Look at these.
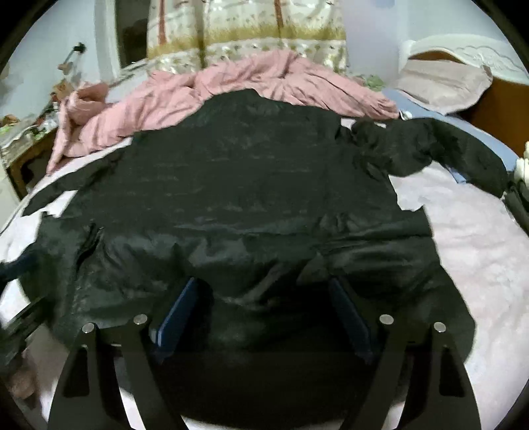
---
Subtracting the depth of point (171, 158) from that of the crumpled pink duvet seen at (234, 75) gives 241 mm.
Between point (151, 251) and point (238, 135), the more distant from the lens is point (238, 135).
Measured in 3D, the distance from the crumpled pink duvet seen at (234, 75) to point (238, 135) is 414 mm.
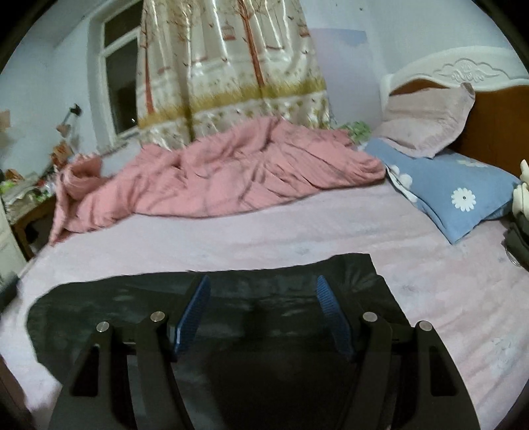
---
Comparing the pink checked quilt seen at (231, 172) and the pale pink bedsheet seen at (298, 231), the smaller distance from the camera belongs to the pale pink bedsheet.
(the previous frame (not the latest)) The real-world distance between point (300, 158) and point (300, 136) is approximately 90 mm.
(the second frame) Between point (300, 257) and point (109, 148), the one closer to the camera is point (300, 257).
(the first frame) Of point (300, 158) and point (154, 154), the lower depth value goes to point (300, 158).
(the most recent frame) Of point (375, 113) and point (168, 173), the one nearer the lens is point (168, 173).
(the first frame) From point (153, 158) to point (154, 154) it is 20 mm.
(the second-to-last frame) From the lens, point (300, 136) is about 346 mm away.
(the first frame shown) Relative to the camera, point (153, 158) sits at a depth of 355 mm.
